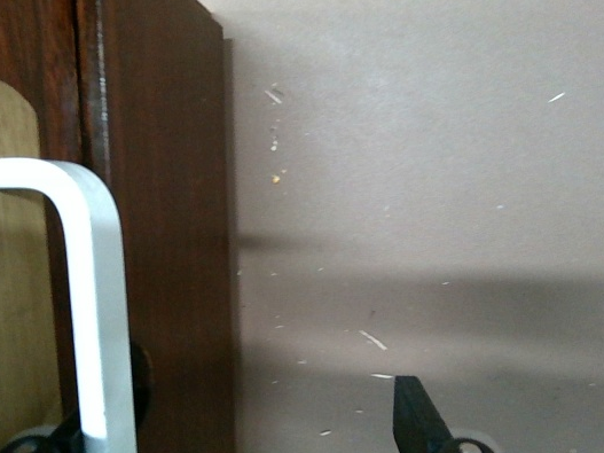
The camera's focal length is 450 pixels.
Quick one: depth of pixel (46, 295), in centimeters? I'd say 12.9 cm.
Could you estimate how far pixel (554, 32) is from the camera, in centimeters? Approximately 21.1 cm.
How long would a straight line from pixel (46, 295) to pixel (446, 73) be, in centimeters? Straight line: 20.0 cm.
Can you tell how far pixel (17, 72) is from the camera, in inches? Estimated at 4.8 in.
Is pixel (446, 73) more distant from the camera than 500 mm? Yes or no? No.
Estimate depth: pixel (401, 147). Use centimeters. It's about 23.3 cm away.
